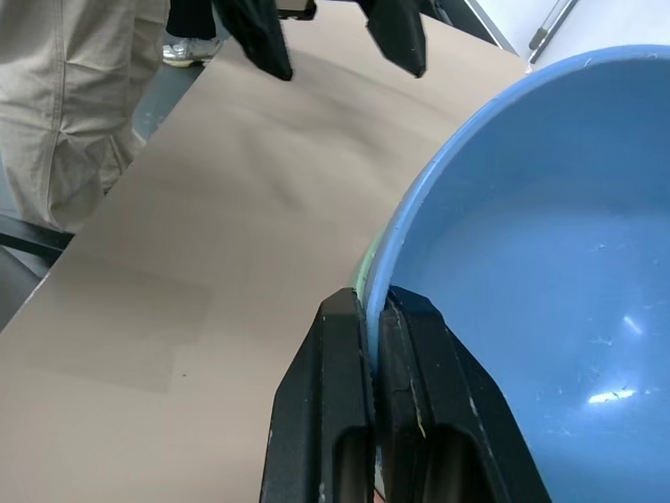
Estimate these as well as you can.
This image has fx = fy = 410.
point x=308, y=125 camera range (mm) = 347
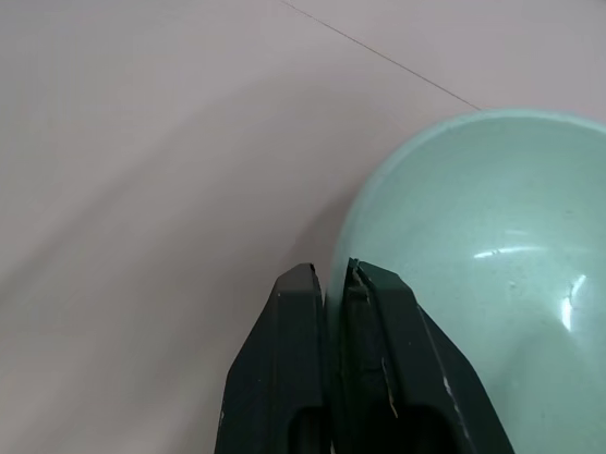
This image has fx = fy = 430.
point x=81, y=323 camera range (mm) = 131
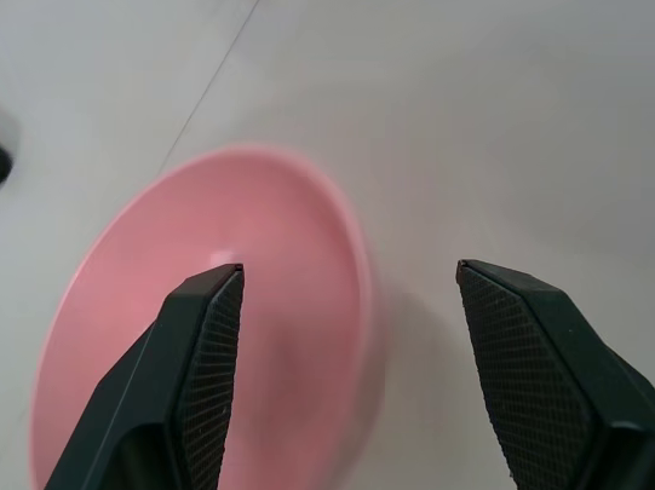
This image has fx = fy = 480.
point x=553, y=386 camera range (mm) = 66
